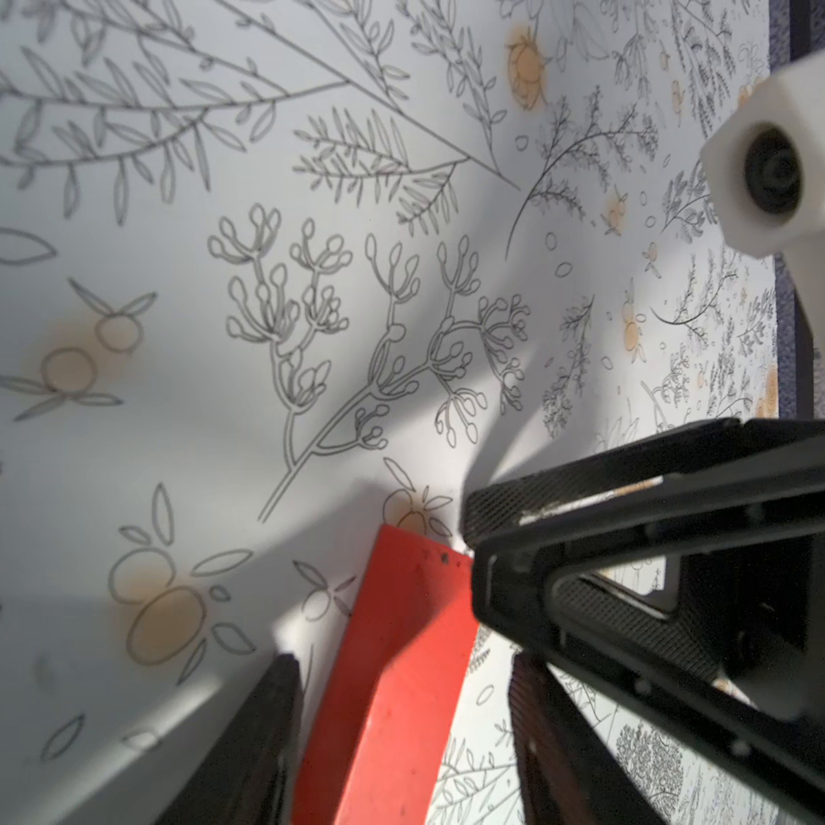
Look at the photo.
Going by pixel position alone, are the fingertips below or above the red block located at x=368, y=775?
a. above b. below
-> a. above
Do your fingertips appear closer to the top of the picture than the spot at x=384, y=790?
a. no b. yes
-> b. yes
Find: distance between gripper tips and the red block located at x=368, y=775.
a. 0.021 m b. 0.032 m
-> a. 0.021 m
